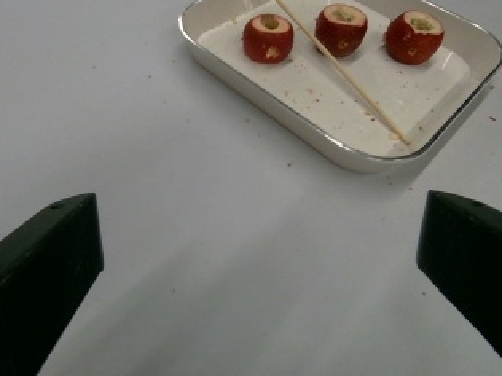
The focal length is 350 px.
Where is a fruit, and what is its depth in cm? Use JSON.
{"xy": [413, 35], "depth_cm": 19.5}
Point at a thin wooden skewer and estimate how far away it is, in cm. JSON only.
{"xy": [351, 80], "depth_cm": 19.2}
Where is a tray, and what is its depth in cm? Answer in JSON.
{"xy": [426, 93], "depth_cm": 19.6}
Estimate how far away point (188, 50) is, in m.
0.207
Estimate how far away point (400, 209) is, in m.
0.154
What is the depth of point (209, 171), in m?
0.158
